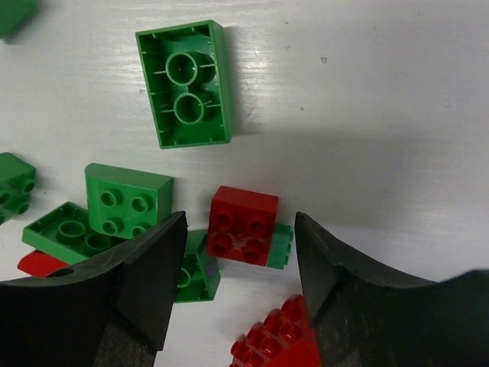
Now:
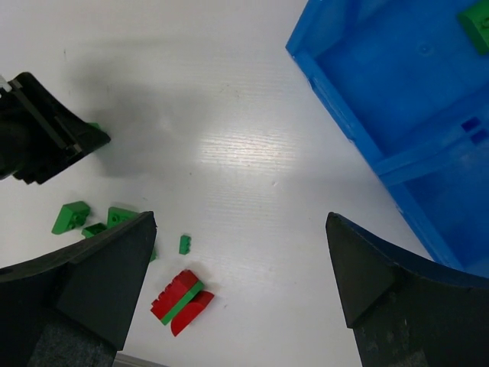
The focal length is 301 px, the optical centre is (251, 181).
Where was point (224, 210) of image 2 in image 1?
[416, 160]
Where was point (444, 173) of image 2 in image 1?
out of view
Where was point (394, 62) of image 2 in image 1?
out of view
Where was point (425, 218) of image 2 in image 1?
out of view
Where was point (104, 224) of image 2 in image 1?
[79, 205]
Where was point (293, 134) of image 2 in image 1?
out of view
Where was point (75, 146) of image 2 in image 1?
out of view
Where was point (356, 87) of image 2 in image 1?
out of view
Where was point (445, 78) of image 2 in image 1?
out of view
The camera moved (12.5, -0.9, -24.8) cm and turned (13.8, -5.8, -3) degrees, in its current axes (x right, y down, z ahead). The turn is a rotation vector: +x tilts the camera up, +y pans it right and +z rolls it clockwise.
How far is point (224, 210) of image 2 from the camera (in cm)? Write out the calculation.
Same point in image 1: (416, 160)
Lens distortion: small
Corrected for the turn = (416, 160) rotated by (-13.8, 5.8, 3) degrees = (460, 244)
Parallax in x = 460 - 224 = 236 px
Pixels from centre = 460 - 251 = 209 px
Depth = (focal length * move right - pixels from centre * move ahead) / parallax = (301 * 12.5 - 209 * (-24.8)) / 236 = (3762.5 - (-5183.2)) / 236 = 8945.7 / 236 = 37.9 cm
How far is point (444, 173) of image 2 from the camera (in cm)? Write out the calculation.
Same point in image 1: out of view, so can't triangulate
Depth ≈ 31.1 cm
